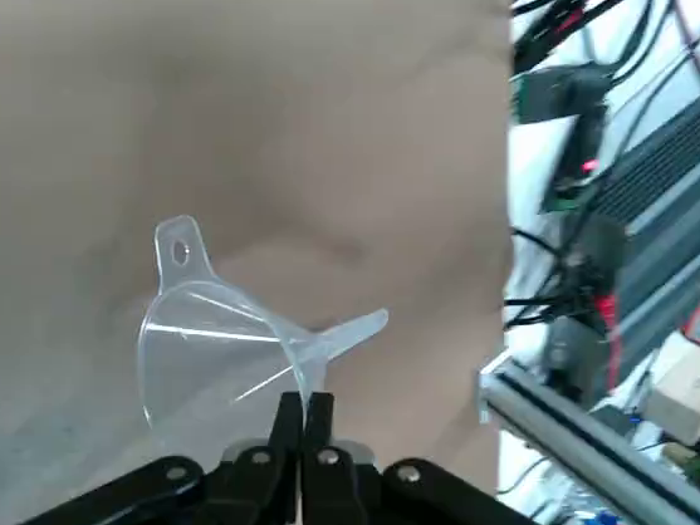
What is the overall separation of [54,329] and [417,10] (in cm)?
21.5

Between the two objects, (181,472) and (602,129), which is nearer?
(181,472)

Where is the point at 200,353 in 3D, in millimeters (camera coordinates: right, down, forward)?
(-68, 41, 219)

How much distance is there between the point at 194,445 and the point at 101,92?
0.155 m

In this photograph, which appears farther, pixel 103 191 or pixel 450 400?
pixel 450 400

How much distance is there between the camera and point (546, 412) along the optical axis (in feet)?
1.370

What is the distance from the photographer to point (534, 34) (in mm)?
292

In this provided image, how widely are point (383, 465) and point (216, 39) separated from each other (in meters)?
0.345

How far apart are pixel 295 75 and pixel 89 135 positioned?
0.284ft

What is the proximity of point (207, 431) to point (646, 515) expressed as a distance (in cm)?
31.3

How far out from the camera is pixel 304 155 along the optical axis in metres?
0.228

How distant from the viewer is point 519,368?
1.478 feet

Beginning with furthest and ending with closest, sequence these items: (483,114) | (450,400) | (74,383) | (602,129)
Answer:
1. (450,400)
2. (602,129)
3. (483,114)
4. (74,383)

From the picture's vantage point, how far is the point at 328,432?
125 millimetres

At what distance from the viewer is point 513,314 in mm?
433

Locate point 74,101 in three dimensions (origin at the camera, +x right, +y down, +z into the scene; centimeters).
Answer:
(-9.3, -5.5, 16.1)

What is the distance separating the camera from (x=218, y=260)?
0.223 meters

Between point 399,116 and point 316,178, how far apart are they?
0.057 metres

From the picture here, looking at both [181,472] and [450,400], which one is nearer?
[181,472]

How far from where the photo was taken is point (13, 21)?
5.60 inches

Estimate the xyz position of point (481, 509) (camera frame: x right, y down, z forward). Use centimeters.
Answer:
(2.5, 4.6, 9.2)

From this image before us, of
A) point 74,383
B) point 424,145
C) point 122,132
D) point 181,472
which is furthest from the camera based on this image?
point 424,145

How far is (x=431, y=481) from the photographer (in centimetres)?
10.0
